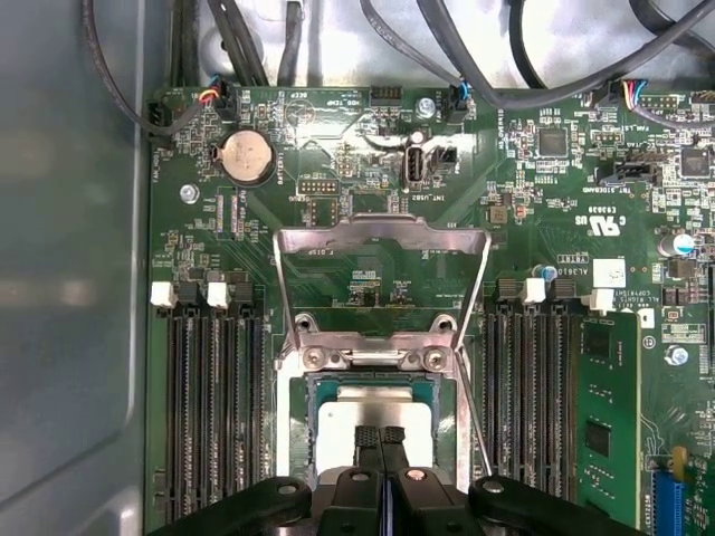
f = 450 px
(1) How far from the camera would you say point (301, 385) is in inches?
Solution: approx. 6.8 inches
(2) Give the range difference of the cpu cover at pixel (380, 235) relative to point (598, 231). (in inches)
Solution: approx. -2.2 inches
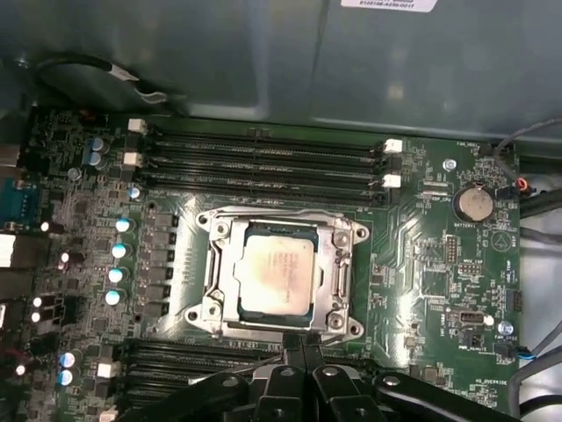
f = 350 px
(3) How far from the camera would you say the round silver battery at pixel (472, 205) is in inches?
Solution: approx. 8.0 inches
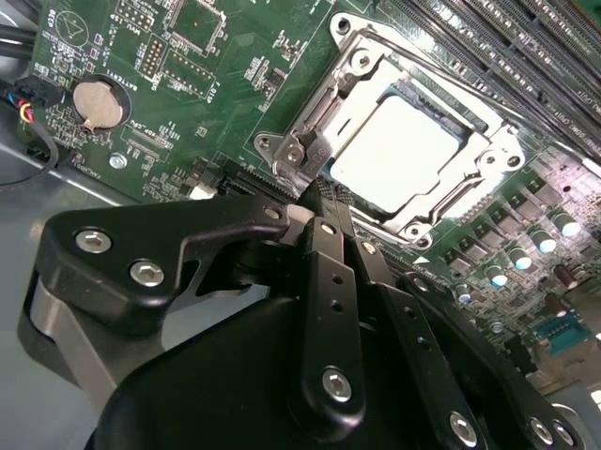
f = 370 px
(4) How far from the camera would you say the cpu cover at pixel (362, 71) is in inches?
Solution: approx. 5.5 inches
